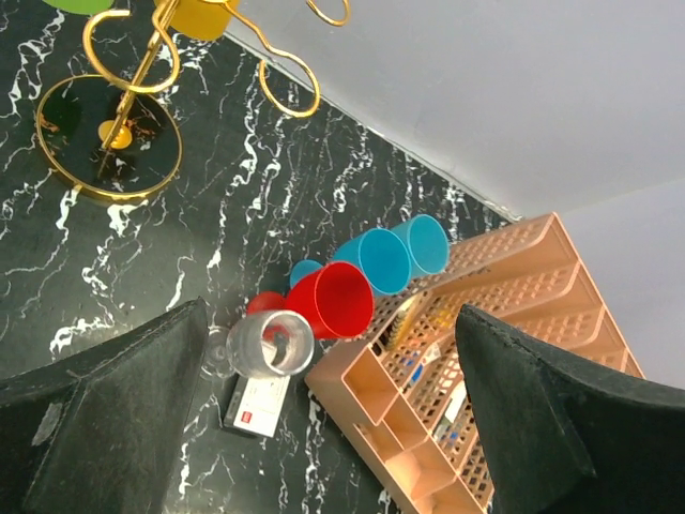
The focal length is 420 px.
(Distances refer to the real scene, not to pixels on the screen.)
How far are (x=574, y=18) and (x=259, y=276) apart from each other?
585 mm

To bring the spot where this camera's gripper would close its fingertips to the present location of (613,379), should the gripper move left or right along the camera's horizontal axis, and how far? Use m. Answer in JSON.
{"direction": "right", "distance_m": 0.056}

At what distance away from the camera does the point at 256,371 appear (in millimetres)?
386

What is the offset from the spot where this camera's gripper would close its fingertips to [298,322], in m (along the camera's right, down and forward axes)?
(-0.033, 0.042, 0.256)

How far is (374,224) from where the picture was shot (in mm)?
751

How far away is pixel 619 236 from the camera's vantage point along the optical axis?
0.90 metres

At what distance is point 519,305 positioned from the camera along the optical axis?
58.4 cm

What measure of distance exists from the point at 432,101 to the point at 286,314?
0.56 m

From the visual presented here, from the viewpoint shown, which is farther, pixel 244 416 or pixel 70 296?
pixel 244 416

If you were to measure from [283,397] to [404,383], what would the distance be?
0.17 metres

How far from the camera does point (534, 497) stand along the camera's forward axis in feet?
0.29

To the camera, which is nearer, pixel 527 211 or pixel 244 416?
pixel 244 416

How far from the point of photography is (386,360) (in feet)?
2.22

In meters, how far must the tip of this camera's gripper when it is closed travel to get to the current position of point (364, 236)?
0.36

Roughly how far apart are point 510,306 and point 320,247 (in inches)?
11.54

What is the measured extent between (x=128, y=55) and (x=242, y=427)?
0.50 meters

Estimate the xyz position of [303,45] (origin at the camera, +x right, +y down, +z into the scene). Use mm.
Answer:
(-52, -355, 690)

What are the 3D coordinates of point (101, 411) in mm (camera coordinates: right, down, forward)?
(-47, 30, 83)

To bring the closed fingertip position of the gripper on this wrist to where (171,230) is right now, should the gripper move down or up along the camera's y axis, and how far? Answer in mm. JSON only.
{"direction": "up", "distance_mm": 56}

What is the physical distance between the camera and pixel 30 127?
1.506ft

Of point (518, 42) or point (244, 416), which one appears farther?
point (518, 42)

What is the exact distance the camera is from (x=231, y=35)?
66.1 cm

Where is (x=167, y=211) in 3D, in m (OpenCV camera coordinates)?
(-0.212, -0.061, 0.530)

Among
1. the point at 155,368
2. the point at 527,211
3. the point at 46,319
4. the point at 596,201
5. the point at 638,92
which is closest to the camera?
the point at 155,368

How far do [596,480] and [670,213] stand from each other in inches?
39.80

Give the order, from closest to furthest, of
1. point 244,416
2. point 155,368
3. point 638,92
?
point 155,368 → point 244,416 → point 638,92

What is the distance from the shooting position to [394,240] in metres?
0.53
